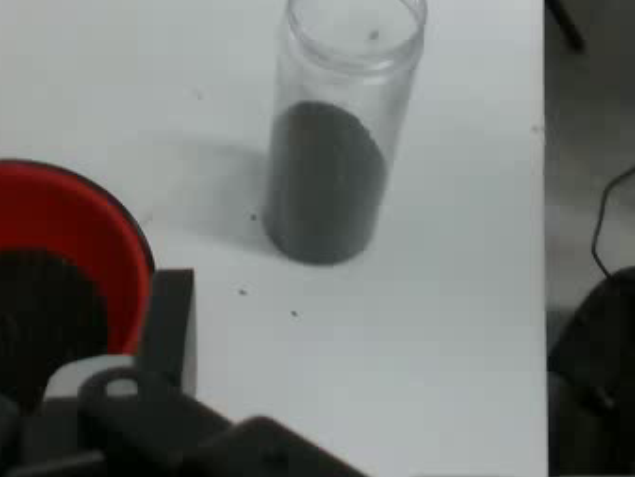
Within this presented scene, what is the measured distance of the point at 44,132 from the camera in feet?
2.160

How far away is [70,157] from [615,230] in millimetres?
810

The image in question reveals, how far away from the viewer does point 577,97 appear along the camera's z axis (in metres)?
1.401

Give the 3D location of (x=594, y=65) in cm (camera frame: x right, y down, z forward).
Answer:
(34.3, -21.6, 143.0)

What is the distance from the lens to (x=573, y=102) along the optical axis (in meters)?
1.397

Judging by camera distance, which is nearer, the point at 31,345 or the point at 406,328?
the point at 31,345

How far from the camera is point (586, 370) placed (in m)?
1.041

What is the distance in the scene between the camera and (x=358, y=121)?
1.701ft

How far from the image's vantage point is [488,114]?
2.281ft

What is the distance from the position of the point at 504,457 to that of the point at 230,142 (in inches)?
9.23

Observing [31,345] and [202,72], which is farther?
[202,72]

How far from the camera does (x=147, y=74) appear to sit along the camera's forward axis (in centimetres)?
68.7

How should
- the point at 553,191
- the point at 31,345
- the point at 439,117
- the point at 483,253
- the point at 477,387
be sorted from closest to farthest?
the point at 31,345 → the point at 477,387 → the point at 483,253 → the point at 439,117 → the point at 553,191

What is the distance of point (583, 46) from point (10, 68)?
931mm

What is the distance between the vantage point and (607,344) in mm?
1048

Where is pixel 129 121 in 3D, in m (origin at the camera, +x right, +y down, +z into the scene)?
(-0.112, -0.069, 0.668)

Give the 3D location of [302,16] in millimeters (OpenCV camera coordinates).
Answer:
(-7, -102, 519)

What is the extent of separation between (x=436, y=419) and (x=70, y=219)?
213 millimetres

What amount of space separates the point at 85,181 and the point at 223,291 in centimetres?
9.7

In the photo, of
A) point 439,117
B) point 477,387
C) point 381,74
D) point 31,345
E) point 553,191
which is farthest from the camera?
point 553,191

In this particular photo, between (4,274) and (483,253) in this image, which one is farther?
(483,253)

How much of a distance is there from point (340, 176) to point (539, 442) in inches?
6.62

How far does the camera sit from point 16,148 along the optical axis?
2.136ft
